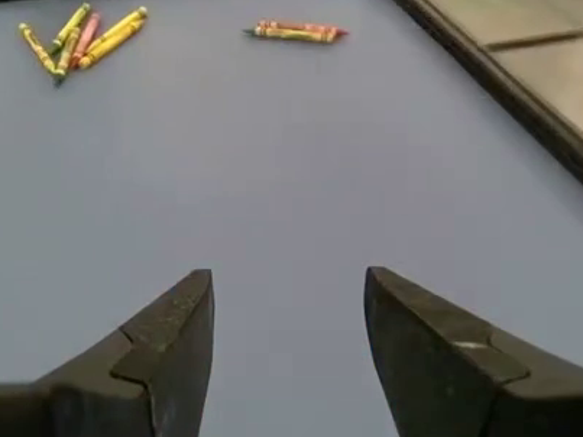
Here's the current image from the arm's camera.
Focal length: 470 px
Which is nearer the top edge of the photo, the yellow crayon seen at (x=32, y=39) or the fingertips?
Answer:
The yellow crayon seen at (x=32, y=39).
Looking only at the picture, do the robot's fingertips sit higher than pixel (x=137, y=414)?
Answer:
Yes.
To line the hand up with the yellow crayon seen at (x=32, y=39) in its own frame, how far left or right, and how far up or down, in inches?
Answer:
8.4 inches left; 2.3 inches up.
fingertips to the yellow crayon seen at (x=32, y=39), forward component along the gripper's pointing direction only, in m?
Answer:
0.381 metres.
